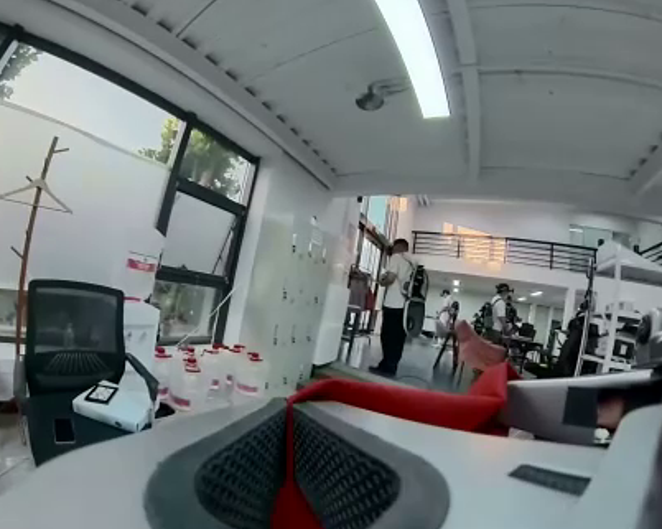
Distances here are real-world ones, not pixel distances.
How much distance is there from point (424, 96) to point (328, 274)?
6.453ft

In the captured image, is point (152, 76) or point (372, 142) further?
point (372, 142)

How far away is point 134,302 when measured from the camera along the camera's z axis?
120.5cm

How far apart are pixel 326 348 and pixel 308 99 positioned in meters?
2.707

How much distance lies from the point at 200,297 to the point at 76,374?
1581mm

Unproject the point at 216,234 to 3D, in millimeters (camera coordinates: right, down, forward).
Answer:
(-1161, -321, 2354)

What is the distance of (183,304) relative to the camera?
2097mm

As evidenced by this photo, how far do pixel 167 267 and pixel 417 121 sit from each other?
2635mm

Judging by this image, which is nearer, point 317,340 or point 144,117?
point 144,117

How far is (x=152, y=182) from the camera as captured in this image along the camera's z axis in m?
1.672

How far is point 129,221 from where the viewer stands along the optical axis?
1531 mm

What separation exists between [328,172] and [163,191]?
7.155 feet

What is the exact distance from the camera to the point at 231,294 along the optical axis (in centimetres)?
243.8

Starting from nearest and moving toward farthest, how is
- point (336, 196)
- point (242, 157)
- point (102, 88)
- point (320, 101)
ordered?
point (102, 88)
point (320, 101)
point (242, 157)
point (336, 196)

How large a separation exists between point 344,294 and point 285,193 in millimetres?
1473

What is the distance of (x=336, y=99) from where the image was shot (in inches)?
80.69

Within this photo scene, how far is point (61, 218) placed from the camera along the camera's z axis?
1087 millimetres

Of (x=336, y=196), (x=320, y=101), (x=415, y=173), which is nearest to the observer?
(x=320, y=101)

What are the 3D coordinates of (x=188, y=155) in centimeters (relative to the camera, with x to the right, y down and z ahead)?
(-127.4, -104.2, 196.4)

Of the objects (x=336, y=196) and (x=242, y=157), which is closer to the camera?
(x=242, y=157)

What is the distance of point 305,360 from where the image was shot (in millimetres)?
2616

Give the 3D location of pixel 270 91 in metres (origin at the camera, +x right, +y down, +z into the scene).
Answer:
(-0.488, -1.594, 1.987)

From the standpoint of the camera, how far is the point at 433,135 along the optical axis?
7.610ft
